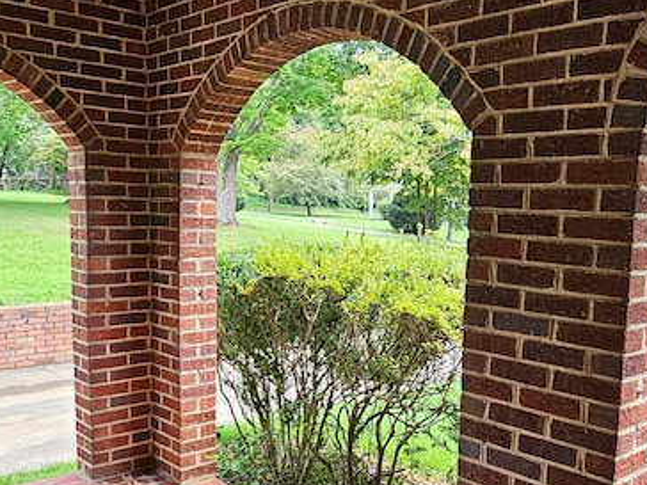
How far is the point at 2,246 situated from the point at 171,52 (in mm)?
10378

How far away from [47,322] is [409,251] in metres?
6.11

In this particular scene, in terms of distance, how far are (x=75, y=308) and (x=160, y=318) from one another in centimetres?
47

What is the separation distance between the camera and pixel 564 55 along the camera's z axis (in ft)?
6.47

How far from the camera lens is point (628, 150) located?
182 cm

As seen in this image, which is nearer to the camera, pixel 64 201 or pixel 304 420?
pixel 304 420

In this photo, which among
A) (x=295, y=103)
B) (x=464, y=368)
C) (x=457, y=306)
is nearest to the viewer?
(x=464, y=368)

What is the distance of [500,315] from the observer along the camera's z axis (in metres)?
2.13

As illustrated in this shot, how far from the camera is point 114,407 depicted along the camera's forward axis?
3.93 metres

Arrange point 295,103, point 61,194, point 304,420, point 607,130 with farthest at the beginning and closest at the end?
point 61,194
point 295,103
point 304,420
point 607,130

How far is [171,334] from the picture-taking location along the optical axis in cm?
388

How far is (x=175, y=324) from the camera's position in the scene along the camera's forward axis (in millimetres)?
3840

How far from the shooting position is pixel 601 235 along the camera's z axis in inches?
73.2

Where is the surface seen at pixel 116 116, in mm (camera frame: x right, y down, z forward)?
(-1103, -666, 3904)

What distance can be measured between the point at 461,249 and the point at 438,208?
4369 millimetres

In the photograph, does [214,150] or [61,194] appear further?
[61,194]

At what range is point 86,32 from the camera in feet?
12.5

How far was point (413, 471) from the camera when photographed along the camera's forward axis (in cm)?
446

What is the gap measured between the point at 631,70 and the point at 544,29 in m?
0.31

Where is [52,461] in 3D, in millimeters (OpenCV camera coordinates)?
(-2020, 1647, 5219)

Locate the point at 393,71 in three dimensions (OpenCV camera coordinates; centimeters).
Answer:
(69, -162, 675)

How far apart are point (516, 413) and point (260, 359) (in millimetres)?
2310

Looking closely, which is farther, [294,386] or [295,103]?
[295,103]
